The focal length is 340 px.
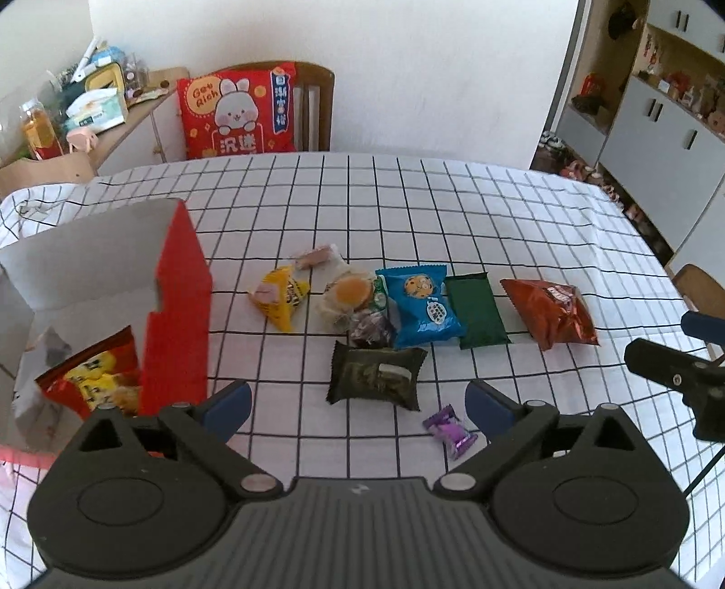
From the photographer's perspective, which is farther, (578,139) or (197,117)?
(578,139)

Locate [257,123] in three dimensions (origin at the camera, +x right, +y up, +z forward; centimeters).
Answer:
(-29.2, 50.8, 84.3)

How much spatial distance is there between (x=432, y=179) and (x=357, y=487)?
0.47 metres

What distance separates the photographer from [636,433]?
0.06m

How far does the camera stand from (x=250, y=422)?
24.7cm

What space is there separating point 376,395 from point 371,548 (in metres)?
0.21

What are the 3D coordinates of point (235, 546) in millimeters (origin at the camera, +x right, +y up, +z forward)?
(-20, -40, 42)

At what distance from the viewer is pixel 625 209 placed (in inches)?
70.03

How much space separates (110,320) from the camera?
0.938 ft

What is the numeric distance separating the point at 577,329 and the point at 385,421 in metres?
0.20

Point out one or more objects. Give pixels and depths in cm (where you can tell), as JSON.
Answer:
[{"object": "cluttered side shelf", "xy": [86, 113]}, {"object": "red rabbit cushion", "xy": [240, 111], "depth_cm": 80.9}, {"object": "red cardboard box", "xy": [179, 290], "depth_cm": 23.2}, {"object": "red-yellow chip bag", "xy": [93, 376], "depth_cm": 18.8}, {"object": "white packet", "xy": [45, 345]}]

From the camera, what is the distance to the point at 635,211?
5.505 feet

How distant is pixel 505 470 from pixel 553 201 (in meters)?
0.53

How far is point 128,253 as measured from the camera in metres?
0.27

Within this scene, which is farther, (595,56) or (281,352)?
(595,56)

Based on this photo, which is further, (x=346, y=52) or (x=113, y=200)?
(x=346, y=52)

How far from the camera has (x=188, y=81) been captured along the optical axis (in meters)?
0.73

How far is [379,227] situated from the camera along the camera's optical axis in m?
0.39
